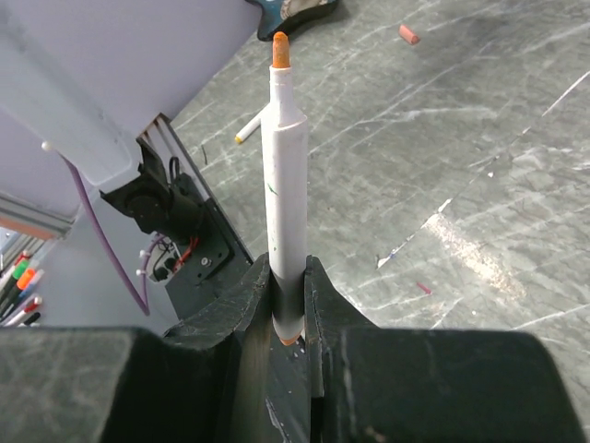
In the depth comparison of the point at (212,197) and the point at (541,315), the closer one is the point at (541,315).
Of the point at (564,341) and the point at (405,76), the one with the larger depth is the point at (405,76).
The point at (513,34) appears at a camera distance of 0.40 metres.
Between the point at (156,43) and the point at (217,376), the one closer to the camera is the point at (217,376).
